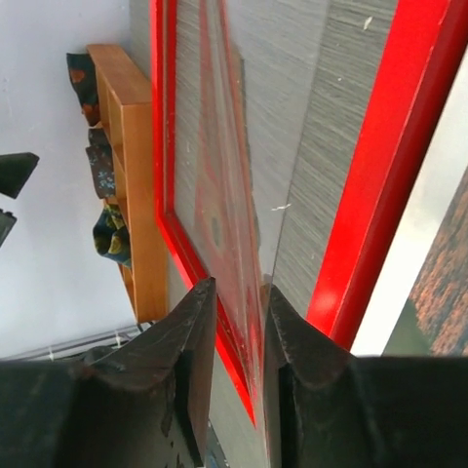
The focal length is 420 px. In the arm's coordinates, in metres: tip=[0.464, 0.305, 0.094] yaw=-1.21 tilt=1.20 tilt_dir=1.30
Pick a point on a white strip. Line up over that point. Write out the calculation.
White strip: at (451, 140)
Where the gripper would land: (376, 262)
Error right in the picture ~ 0.027 m
Error up in the picture ~ 0.052 m
Picture right, in the arm's axes = (cos(yaw), sin(yaw)) = (cos(-1.21), sin(-1.21)) = (0.353, -0.936)
Picture up, in the arm's axes = (-sin(yaw), cos(yaw)) = (0.936, 0.353)
Move = error right * picture right + error up * picture up = 0.027 * (0.353, -0.936) + 0.052 * (0.936, 0.353) = (0.058, -0.007) m
New position = tip + move = (0.464, 0.305) + (0.058, -0.007) = (0.522, 0.298) m
Distance to move = sqrt(0.058**2 + (-0.007)**2) = 0.058 m
Lined up to begin with (within 0.02 m)? 0.058 >= 0.02, so no
